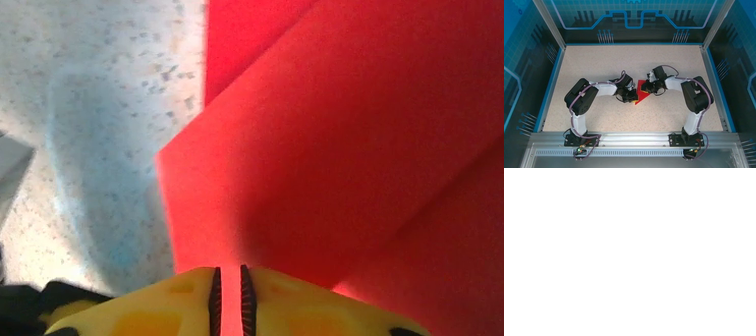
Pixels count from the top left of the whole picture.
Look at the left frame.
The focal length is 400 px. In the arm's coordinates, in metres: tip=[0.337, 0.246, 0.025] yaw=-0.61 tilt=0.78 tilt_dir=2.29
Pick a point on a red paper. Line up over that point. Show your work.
Red paper: pixel (356, 124)
Going straight down, the gripper lands at: (270, 259)
Gap right in the picture ≈ 0.019 m
Gap up in the picture ≈ 0.039 m
Picture right, in the arm's axes = (cos(yaw), sin(yaw)) = (cos(-0.61), sin(-0.61)) = (0.820, -0.573)
Picture up, in the arm's axes = (-sin(yaw), cos(yaw)) = (0.573, 0.820)
Move = gap right × picture right + gap up × picture up = 0.019 × (0.820, -0.573) + 0.039 × (0.573, 0.820) = (0.038, 0.021) m
Goal = tip + move = (0.337, 0.246) + (0.038, 0.021) = (0.375, 0.267) m
Length of the move = √(0.038² + 0.021²) = 0.043 m
Lined up already (within 0.02 m)? 0.043 ≥ 0.02, so no
